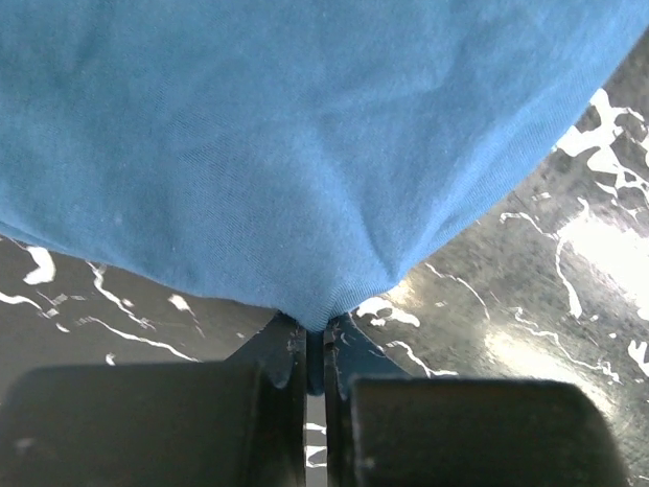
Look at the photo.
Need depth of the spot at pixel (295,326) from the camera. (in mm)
That's 119 millimeters.
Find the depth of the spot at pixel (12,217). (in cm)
It's 12.6 centimeters away.
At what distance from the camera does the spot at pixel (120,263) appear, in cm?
It's 13.4 centimeters away.
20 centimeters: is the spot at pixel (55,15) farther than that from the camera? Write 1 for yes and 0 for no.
0
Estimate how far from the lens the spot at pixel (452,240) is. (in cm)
Depth: 15.0 centimeters.
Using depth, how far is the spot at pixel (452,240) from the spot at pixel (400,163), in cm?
It comes to 3.8 centimeters.
